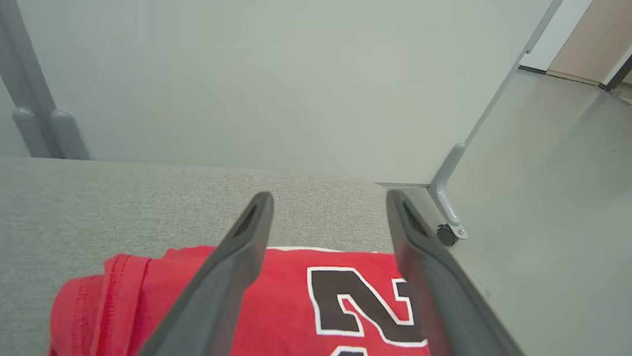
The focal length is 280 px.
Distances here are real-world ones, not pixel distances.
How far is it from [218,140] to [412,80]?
1.555ft

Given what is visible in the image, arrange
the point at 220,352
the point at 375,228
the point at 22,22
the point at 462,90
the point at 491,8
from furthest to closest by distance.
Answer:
the point at 462,90 → the point at 491,8 → the point at 22,22 → the point at 375,228 → the point at 220,352

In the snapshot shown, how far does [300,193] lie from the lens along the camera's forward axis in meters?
0.360

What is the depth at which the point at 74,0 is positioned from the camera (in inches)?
17.37

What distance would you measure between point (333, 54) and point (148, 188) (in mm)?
441

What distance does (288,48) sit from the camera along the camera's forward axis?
55.8cm

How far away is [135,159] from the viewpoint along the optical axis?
66.1 centimetres

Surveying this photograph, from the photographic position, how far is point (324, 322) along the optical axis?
6.47 inches

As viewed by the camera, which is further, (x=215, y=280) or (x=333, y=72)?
(x=333, y=72)

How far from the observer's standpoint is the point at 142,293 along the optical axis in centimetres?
16.5

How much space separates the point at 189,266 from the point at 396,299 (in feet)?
0.439

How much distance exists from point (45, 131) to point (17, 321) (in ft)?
1.853

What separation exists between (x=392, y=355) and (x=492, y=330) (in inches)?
4.86

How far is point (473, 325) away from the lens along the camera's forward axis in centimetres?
6.0

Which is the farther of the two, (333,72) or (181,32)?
(333,72)

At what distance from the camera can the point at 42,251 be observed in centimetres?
22.4

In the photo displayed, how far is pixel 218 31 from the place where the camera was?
51.4 centimetres

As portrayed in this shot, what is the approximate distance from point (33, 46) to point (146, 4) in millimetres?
218

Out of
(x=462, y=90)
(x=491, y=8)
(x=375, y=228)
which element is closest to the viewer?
(x=375, y=228)

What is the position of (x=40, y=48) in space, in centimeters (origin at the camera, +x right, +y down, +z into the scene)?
(-48.1, -22.7, 47.6)

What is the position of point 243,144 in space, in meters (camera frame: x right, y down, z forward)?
(-0.172, -0.079, 0.685)

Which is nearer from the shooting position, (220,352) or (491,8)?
(220,352)

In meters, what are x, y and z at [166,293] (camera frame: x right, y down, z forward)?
(-0.087, 0.068, 0.166)
